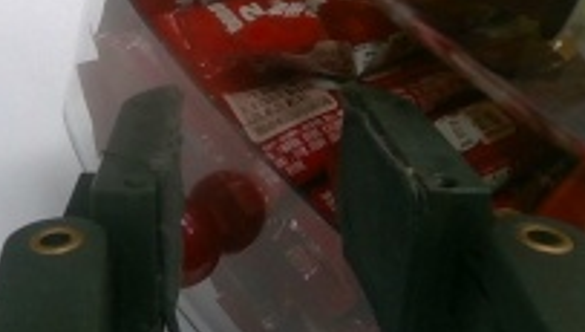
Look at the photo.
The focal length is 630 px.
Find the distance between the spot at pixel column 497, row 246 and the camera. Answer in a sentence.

Its depth is about 7.2 cm.

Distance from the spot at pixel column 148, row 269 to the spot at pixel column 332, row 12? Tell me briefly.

Estimated: 10.0 cm.

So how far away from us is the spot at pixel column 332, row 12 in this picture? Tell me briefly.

Roughly 15.7 cm.

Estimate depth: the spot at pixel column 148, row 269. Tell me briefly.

Somewhere near 7.4 cm.

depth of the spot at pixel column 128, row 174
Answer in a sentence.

The spot at pixel column 128, row 174 sits about 7.7 cm away.

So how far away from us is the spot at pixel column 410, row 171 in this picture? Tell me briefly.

Approximately 7.8 cm.

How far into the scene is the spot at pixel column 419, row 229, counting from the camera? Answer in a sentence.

It's roughly 7.6 cm from the lens.

